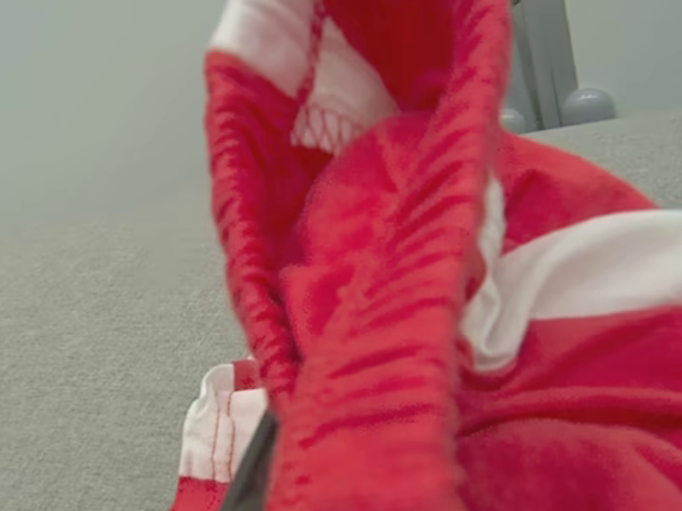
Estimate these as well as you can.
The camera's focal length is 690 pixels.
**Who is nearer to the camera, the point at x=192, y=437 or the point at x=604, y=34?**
the point at x=192, y=437

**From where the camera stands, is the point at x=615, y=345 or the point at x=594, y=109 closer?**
the point at x=615, y=345

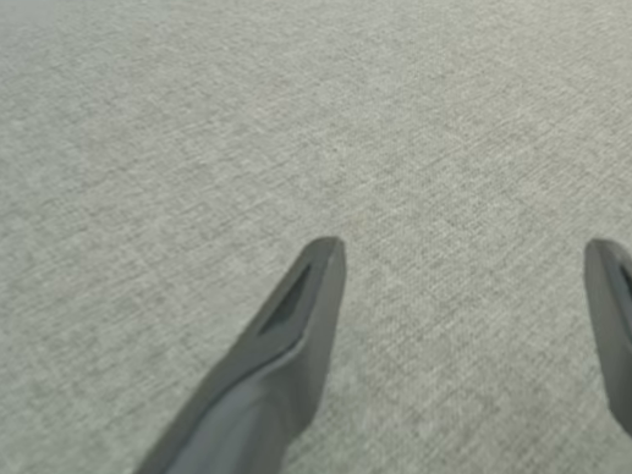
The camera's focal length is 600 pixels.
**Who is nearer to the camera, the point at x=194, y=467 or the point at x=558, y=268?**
the point at x=194, y=467

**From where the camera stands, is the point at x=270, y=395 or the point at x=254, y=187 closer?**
the point at x=270, y=395

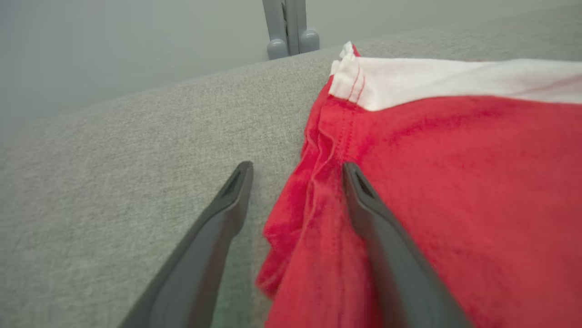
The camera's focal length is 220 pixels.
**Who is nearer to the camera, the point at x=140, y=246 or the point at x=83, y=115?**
the point at x=140, y=246

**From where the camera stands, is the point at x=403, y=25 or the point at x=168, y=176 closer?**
the point at x=168, y=176

